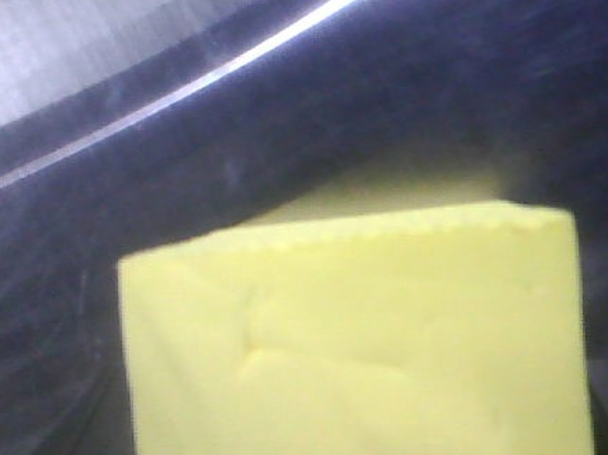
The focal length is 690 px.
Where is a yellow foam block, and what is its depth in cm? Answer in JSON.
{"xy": [360, 395], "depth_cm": 7.8}
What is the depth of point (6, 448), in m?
0.157
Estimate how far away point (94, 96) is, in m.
0.143
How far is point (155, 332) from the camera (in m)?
0.082
